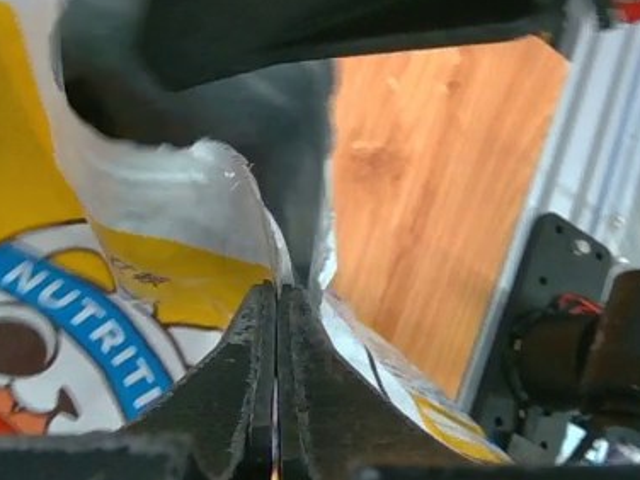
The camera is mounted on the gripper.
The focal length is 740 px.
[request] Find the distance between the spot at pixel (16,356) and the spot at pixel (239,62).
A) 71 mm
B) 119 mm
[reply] B
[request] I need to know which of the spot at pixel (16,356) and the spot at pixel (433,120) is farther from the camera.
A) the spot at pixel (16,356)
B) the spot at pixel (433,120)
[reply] B
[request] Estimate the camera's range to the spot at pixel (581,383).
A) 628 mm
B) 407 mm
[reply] B
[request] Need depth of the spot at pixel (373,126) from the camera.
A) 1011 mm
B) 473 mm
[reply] B
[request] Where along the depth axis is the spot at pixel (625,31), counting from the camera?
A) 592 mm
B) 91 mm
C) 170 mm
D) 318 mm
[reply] A
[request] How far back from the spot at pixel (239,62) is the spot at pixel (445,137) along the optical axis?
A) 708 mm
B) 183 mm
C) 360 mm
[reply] C
